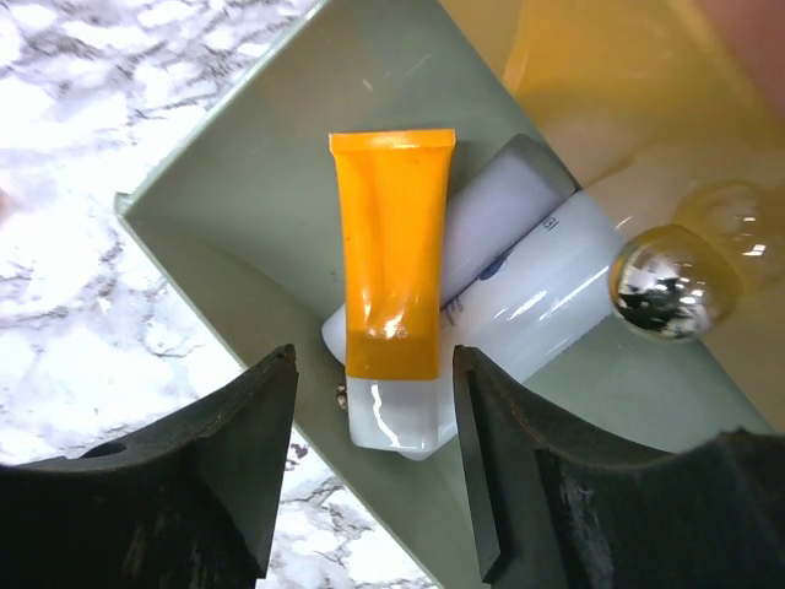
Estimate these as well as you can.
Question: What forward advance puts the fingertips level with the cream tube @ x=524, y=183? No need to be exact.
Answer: about 7 cm

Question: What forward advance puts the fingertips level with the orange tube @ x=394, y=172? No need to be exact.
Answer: about 7 cm

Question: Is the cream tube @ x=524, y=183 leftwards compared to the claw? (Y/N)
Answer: N

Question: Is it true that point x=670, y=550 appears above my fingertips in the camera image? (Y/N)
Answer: N

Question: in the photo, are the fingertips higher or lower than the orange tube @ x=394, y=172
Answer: lower

